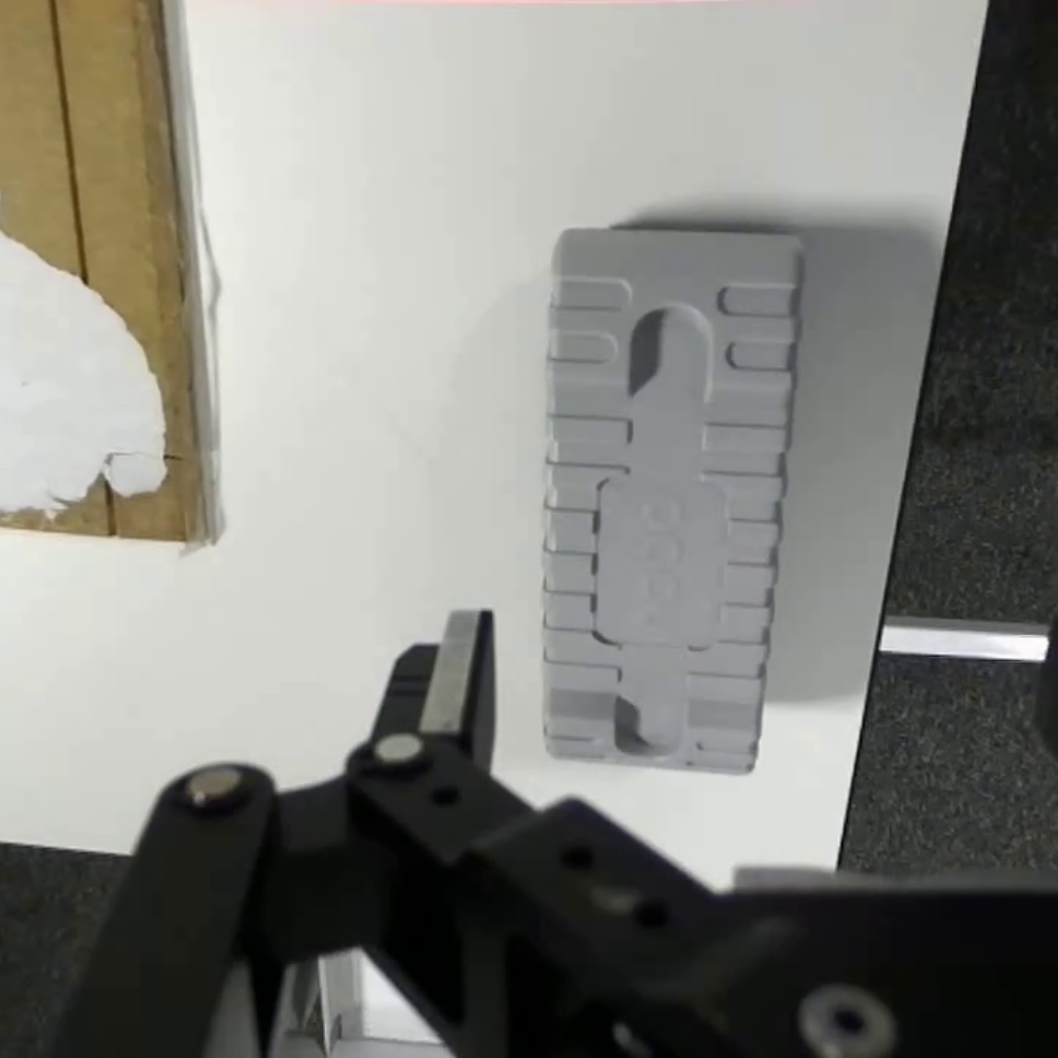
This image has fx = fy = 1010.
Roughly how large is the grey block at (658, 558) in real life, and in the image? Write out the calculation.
Real span ≈ 12.6 cm
Edge pixels: (645, 763), (680, 233)
Span in pixels = √((680 − 645)² + (763 − 233)²) = 531 px
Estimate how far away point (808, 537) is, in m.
0.277
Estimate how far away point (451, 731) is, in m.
0.120
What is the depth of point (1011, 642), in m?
0.855
